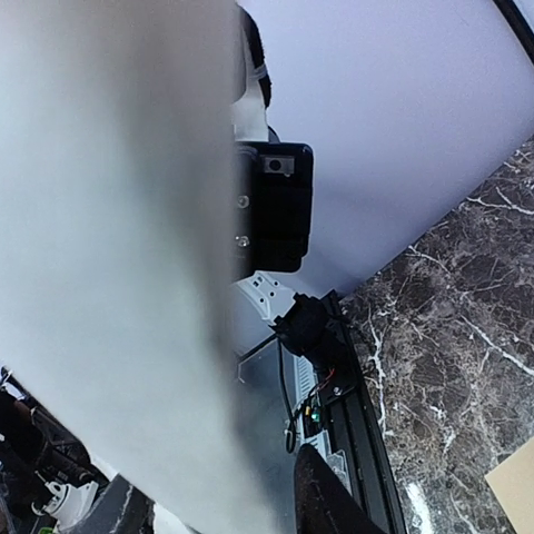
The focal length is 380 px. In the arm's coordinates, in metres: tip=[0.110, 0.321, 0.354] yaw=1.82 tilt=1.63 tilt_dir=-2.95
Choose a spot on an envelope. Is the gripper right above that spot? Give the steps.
Envelope: pixel (521, 481)
Going straight down, the gripper lands: below the picture
Error right in the picture ≈ 0.076 m
Error up in the picture ≈ 0.093 m
Picture right, in the arm's axes = (cos(yaw), sin(yaw)) = (cos(1.82), sin(1.82)) = (-0.247, 0.969)
Picture up, in the arm's axes = (-sin(yaw), cos(yaw)) = (-0.969, -0.247)
Move = error right × picture right + error up × picture up = 0.076 × (-0.247, 0.969) + 0.093 × (-0.969, -0.247) = (-0.109, 0.051) m
Target = tip + move = (0.110, 0.321) + (-0.109, 0.051) = (0.001, 0.372) m
Length of the move = √((-0.109)² + 0.051²) = 0.120 m
Lined up (within 0.02 m)? 0.120 ≥ 0.02, so no
